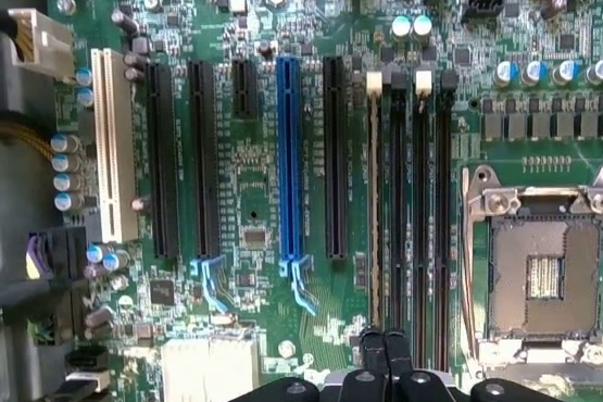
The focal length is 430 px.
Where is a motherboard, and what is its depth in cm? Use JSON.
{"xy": [308, 155], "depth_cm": 19.9}
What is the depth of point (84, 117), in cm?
19.9
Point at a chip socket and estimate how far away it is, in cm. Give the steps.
Pixel: (544, 256)
Edges: (543, 339), (547, 217)
Size in pixels = √((547 − 543)² + (339 − 217)²) = 122 px
Physical size ≈ 5.7 cm
Distance from the camera = focal length × physical size / size in pixels = 430 × 5.7 / 122 = 20.1 cm
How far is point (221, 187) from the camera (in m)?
0.203
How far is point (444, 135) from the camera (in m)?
0.191
